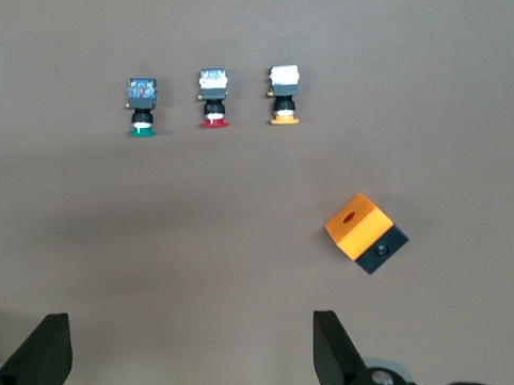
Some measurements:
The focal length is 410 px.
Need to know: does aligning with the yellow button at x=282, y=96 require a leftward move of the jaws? No.
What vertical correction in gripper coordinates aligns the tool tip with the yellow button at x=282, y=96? 111 mm up.
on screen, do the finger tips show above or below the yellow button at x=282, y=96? Below.
